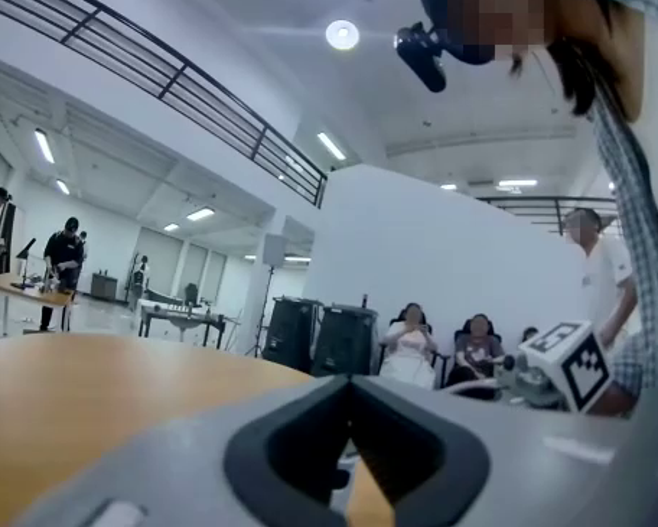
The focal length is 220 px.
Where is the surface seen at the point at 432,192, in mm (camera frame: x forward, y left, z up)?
(2623, -1346, 938)

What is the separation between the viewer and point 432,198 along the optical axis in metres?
2.604

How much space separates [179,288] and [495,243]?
6.202 m

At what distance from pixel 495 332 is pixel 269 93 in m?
4.348

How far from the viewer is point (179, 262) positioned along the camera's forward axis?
472.4cm

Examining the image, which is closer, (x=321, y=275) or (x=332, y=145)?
(x=321, y=275)

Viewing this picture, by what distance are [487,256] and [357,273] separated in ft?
5.178

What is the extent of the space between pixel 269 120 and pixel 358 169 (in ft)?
5.141

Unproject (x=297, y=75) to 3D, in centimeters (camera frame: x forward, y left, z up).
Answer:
(290.0, 52.1, 304.0)

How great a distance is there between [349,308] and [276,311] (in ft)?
2.982

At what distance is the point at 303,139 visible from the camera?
451.9 cm

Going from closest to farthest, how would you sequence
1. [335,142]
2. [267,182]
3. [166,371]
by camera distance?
[166,371]
[267,182]
[335,142]

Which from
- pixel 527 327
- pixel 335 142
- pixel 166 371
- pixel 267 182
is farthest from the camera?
pixel 335 142

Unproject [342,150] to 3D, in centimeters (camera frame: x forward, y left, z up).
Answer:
(464.2, -29.9, 256.4)

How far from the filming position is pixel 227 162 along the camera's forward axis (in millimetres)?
2288

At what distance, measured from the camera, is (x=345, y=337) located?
80.54 inches

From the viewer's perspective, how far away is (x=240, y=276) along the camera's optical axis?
521.4 cm

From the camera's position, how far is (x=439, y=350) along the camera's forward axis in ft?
6.765

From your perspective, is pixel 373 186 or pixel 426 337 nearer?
pixel 426 337

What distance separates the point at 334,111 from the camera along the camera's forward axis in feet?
11.965

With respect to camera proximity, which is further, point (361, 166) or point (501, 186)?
point (501, 186)

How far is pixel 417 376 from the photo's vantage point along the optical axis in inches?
61.11

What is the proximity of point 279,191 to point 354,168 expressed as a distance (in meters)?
1.333
